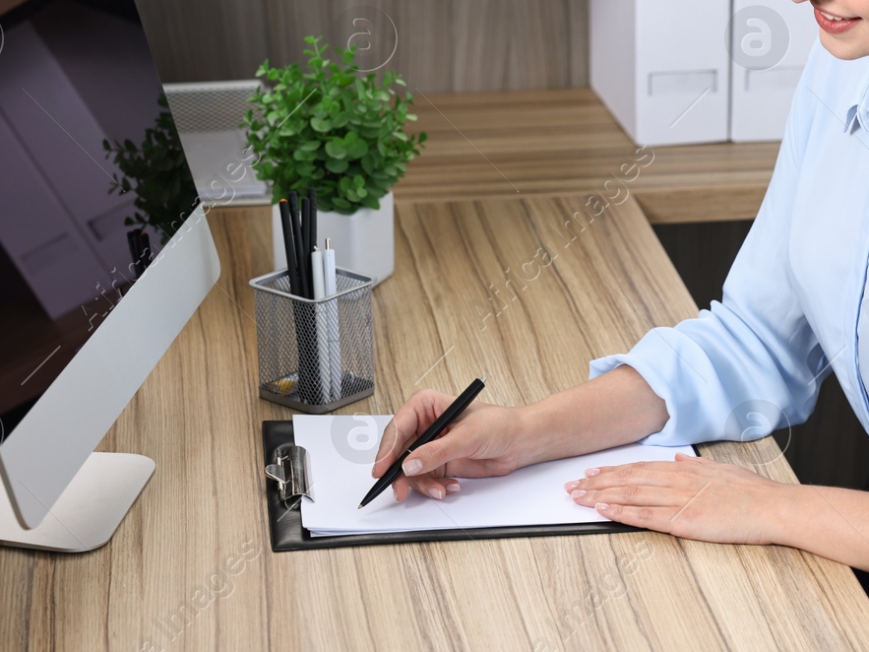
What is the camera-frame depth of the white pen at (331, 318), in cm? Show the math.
Edges: (323, 238), (337, 399)
True size across the view ≈ 13.5 cm
Size in the image = √((337 - 323)² + (399 - 238)²) = 162 px
Focal length ≈ 1390 px
Distance = focal length × true size / size in the image = 1390 × 13.5 / 162 = 115.8 cm
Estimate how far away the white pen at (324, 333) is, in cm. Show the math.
Edges: (322, 245), (331, 400)
True size across the view ≈ 12.9 cm
Size in the image = √((331 - 322)² + (400 - 245)²) = 155 px
Distance = focal length × true size / size in the image = 1390 × 12.9 / 155 = 115.7 cm
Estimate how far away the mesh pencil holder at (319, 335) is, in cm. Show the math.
Edges: (338, 269), (337, 408)
True size across the view ≈ 11.6 cm
Size in the image = √((338 - 337)² + (408 - 269)²) = 139 px
Distance = focal length × true size / size in the image = 1390 × 11.6 / 139 = 116.0 cm
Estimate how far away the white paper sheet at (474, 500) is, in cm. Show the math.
Edges: (305, 453), (694, 453)
True size across the view ≈ 29.1 cm
Size in the image = 694 - 305 = 389 px
Distance = focal length × true size / size in the image = 1390 × 29.1 / 389 = 104.0 cm
